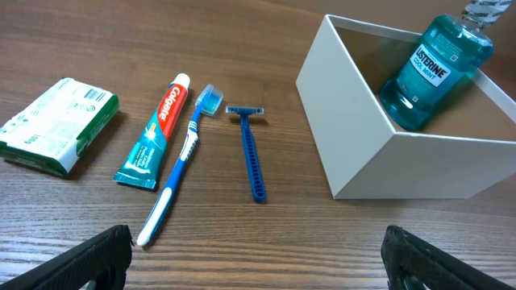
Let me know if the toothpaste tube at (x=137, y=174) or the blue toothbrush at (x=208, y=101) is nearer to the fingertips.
The toothpaste tube.
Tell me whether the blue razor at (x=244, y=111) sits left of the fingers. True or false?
True.
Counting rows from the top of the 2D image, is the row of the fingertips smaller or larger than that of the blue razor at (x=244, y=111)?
Larger.
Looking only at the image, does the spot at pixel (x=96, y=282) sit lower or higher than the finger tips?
Lower.
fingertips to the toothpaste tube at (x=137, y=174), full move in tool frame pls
Left 102 mm, then down 47 mm, then forward 117 mm.
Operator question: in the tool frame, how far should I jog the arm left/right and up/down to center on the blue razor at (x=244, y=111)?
Left 16 mm, then down 23 mm.
